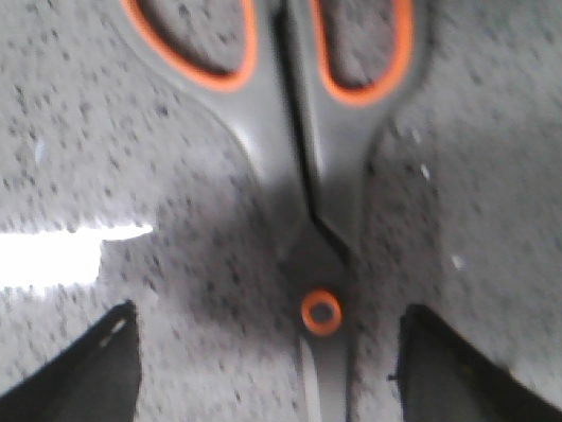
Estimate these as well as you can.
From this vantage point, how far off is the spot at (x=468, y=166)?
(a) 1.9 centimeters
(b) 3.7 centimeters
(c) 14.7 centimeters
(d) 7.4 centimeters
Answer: (c) 14.7 centimeters
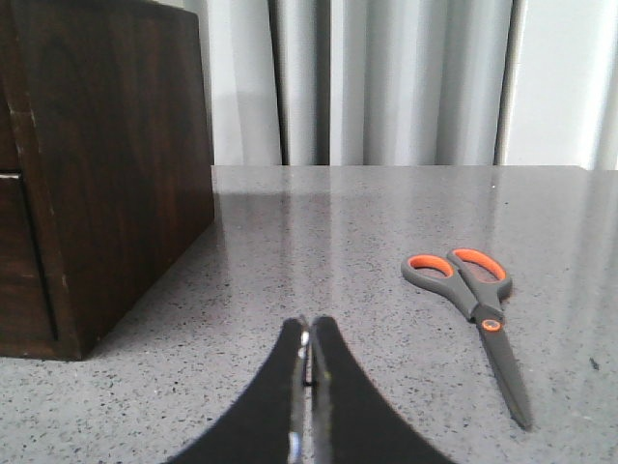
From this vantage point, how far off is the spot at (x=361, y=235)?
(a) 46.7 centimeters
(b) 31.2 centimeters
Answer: (a) 46.7 centimeters
